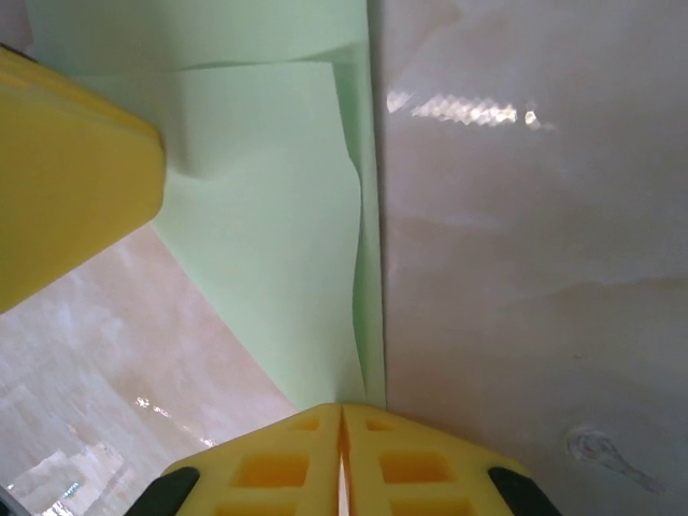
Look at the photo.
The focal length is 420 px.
the move, not forward, that aims the claw at the paper seen at (x=259, y=219)? (Unit: meters) Format: JSON Positive means right and down.
Answer:
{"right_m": -0.017, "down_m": -0.043}
From the tips of the fingers, how far forward along the approach axis is the paper seen at (x=259, y=219)? (Unit: meters) Format: JSON
Answer:
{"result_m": 0.011}
